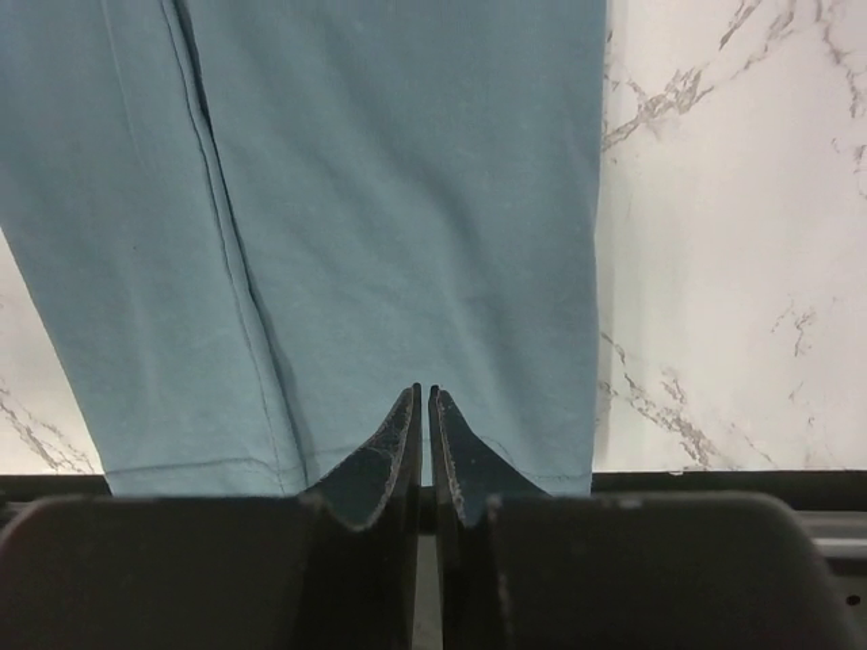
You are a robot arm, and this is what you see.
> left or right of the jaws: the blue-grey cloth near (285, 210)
Left
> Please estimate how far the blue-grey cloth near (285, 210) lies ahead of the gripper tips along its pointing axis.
9.4 cm
